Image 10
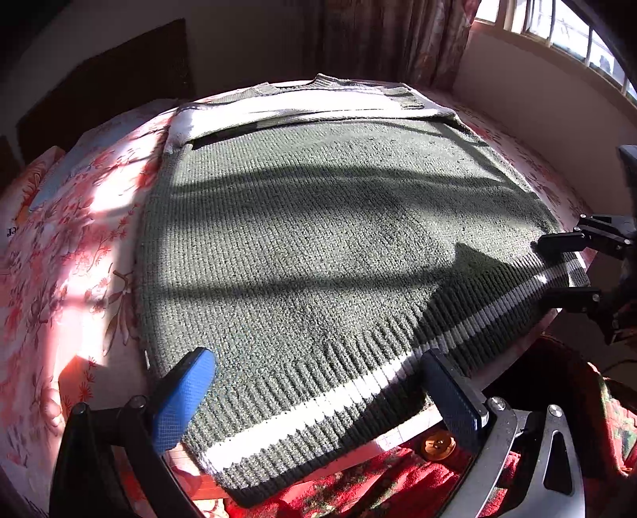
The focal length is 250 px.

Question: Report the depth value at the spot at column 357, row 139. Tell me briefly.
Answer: The spot at column 357, row 139 sits 8.6in from the camera.

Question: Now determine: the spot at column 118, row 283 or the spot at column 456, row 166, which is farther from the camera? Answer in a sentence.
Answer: Ranking the spot at column 118, row 283 and the spot at column 456, row 166 by depth, the farther comes out as the spot at column 456, row 166.

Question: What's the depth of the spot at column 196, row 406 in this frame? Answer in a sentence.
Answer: The picture puts the spot at column 196, row 406 at a depth of 3.3in.

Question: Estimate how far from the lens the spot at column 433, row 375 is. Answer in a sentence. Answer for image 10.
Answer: The range from the camera to the spot at column 433, row 375 is 3.7in.

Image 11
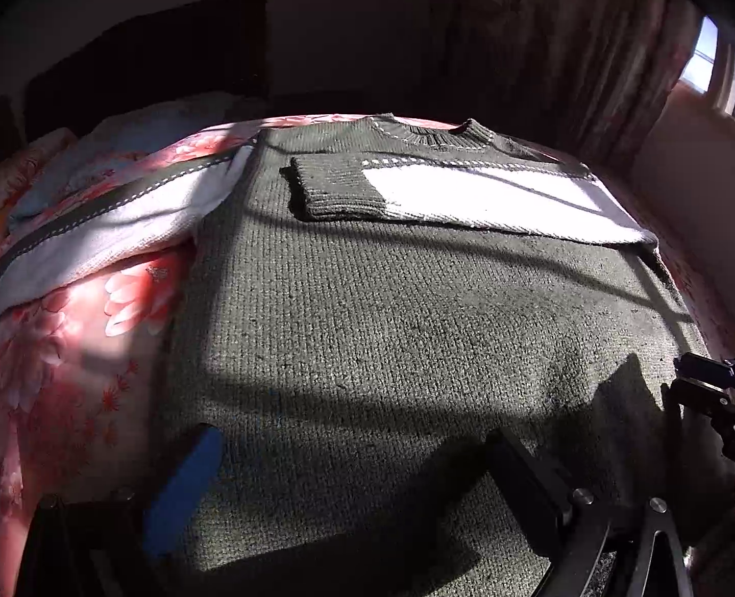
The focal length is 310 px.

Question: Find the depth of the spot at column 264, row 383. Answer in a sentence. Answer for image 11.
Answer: In camera coordinates, the spot at column 264, row 383 has a depth of 4.6in.

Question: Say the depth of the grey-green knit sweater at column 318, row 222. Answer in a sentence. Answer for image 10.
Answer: Relative to the camera, the grey-green knit sweater at column 318, row 222 sits at a depth of 6.1in.

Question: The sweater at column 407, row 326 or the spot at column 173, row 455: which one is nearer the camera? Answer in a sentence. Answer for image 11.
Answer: When the sweater at column 407, row 326 and the spot at column 173, row 455 are compared by distance to the camera, the closer is the spot at column 173, row 455.

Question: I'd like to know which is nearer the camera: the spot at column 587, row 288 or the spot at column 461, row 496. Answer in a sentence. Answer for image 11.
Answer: Out of the spot at column 587, row 288 and the spot at column 461, row 496, closest to the camera is the spot at column 461, row 496.

